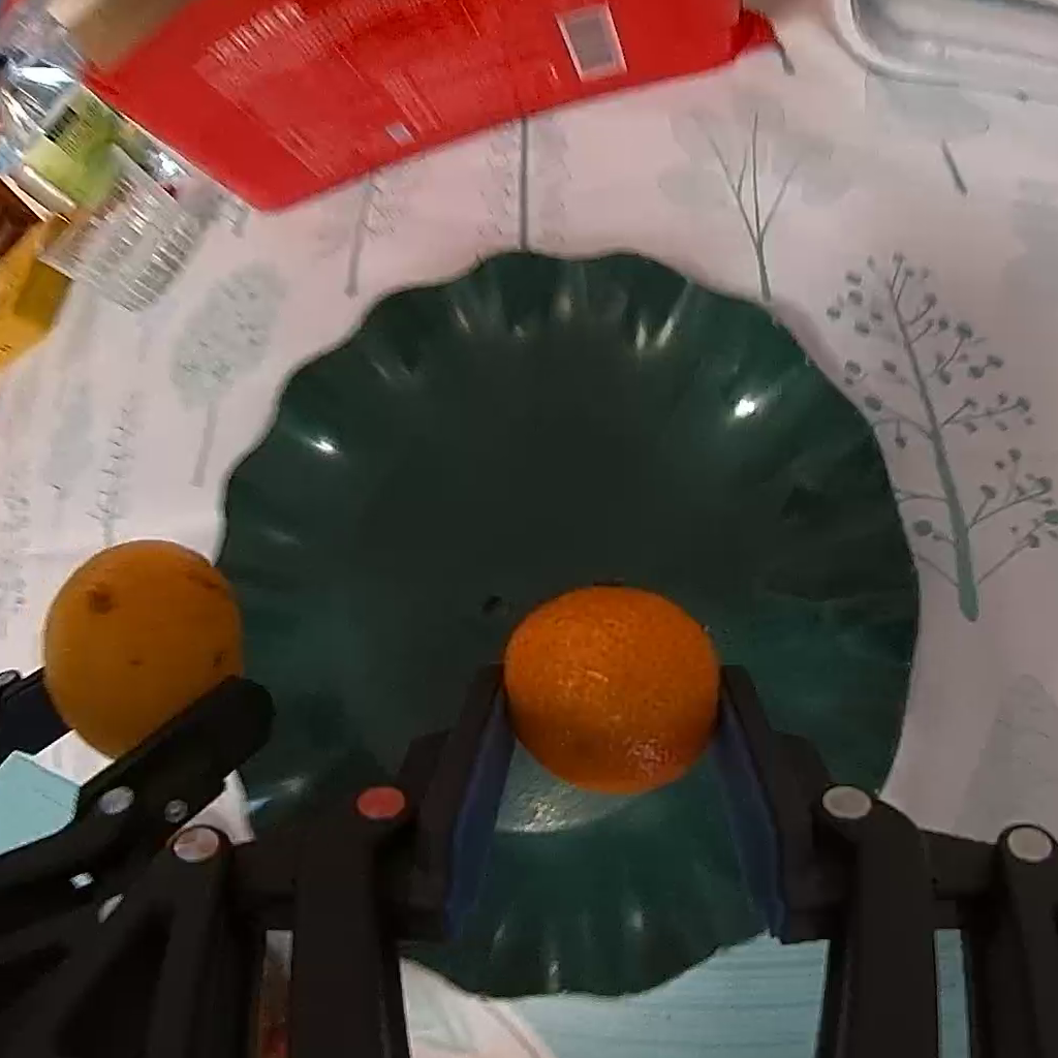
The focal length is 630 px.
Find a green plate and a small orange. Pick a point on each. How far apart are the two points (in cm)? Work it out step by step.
Green plate: at (525, 429), depth ≈ 20.9 cm
Small orange: at (611, 676), depth ≈ 9.7 cm
Difference in the image plane ≈ 6.2 cm
Depth difference = 20.9 - 9.7 = 11.2 cm
Total distance = √(difference in the image plane² + depth difference²) = √(6.2² + 11.2²) = 12.8 cm
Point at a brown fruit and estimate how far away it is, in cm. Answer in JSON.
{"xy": [146, 620], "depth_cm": 10.5}
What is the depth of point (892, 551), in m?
0.157
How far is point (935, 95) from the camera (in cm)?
21.7
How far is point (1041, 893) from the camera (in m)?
0.051
